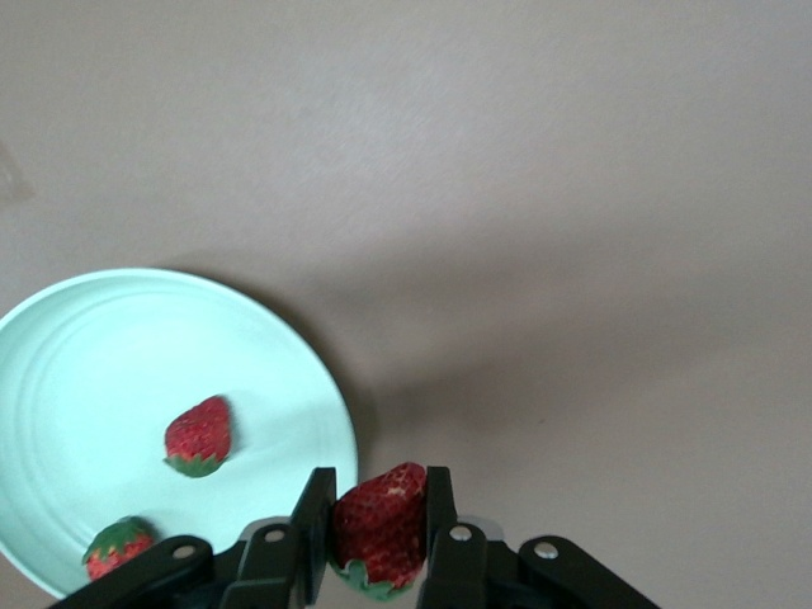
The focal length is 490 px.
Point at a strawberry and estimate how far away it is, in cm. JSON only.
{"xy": [198, 437], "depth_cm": 23.9}
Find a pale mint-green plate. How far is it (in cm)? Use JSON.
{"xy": [108, 352], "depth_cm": 25.3}
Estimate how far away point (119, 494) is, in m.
0.270
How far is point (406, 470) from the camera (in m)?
0.149
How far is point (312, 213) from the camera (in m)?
0.245
